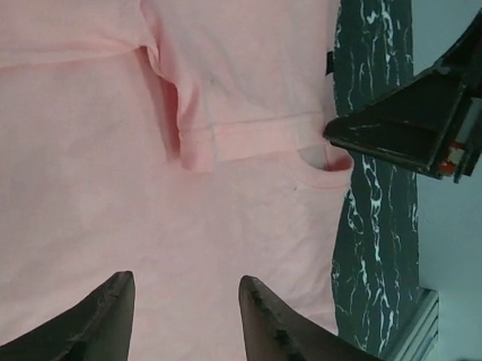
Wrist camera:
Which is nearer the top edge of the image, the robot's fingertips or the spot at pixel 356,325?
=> The robot's fingertips.
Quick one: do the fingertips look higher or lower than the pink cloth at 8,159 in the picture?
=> Lower.
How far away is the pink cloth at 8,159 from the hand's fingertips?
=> 9.1 centimetres.
